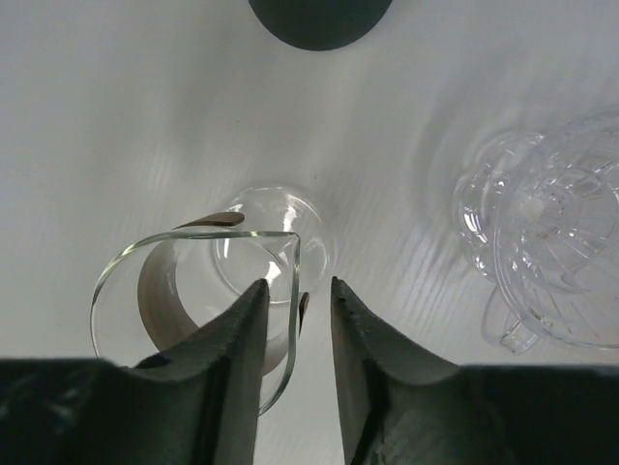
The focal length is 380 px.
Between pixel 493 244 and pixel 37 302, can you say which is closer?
pixel 493 244

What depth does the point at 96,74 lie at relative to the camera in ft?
0.804

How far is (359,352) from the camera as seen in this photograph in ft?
0.261

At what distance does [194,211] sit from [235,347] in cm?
19.0

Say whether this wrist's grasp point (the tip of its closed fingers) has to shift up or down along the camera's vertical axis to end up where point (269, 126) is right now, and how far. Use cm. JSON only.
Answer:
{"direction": "up", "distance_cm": 8.9}

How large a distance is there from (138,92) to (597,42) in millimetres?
276

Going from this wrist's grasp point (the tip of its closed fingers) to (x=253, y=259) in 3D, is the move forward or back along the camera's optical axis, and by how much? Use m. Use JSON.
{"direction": "forward", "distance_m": 0.106}

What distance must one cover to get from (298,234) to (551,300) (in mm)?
170

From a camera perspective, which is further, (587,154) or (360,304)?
(587,154)

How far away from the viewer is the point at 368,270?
0.252 m

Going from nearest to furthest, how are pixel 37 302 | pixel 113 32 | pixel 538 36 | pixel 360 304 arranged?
pixel 360 304
pixel 538 36
pixel 113 32
pixel 37 302

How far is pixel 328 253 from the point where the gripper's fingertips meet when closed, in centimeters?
10.5

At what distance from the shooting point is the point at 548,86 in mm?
219

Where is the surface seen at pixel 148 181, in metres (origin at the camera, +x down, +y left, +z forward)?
(-0.037, 0.109, 0.255)

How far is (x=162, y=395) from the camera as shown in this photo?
0.042 m

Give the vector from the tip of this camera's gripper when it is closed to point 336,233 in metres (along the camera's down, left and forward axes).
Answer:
(-0.021, -0.021, 0.100)

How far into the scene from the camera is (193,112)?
0.798ft

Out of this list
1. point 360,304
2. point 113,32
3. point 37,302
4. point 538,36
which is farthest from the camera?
point 37,302

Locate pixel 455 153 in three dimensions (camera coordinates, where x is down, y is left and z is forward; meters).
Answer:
(-0.050, -0.089, 0.232)

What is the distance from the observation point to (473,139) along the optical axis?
0.229 m

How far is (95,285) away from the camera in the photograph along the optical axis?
0.274 meters

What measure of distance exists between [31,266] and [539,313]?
0.358 meters

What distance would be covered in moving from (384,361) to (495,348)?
0.217 m

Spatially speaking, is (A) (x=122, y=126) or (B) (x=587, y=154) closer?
(B) (x=587, y=154)

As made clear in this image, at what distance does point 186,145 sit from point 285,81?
77 millimetres

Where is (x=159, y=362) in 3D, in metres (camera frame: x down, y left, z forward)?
(0.024, 0.028, 0.071)

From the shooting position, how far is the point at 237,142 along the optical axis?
24.4 centimetres
